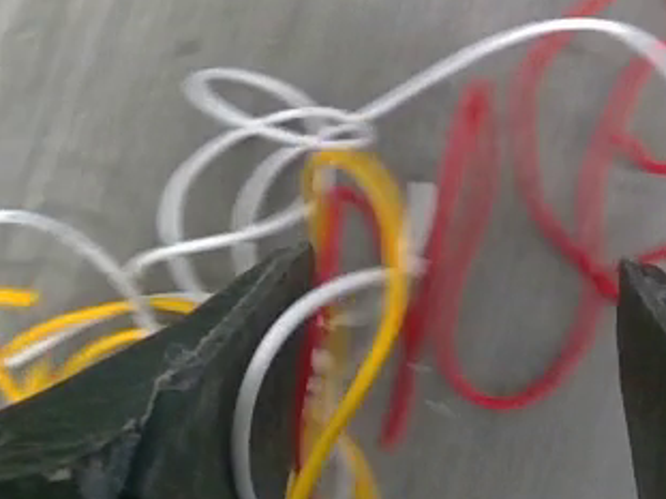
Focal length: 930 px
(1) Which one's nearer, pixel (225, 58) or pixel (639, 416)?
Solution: Pixel (639, 416)
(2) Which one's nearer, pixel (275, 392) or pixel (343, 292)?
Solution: Pixel (275, 392)
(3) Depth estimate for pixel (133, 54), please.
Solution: About 16.7 cm
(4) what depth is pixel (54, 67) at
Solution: About 16.5 cm
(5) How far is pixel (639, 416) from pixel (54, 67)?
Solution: About 11.2 cm
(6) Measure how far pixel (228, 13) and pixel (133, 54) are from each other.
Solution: About 1.8 cm
